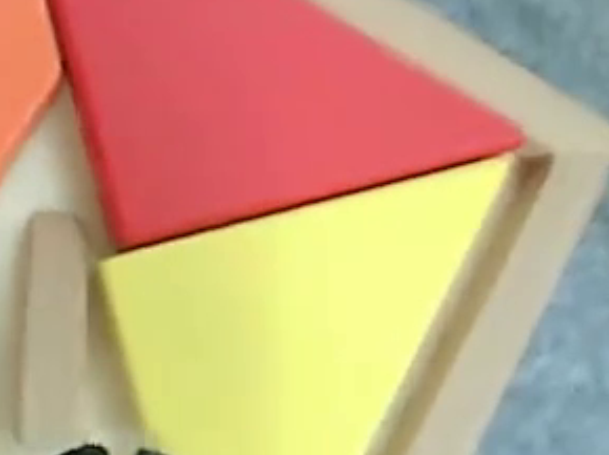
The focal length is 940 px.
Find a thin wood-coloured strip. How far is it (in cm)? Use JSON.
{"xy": [47, 326], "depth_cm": 14.5}
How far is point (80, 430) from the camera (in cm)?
14.5
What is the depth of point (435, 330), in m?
0.154
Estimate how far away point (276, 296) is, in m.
0.144
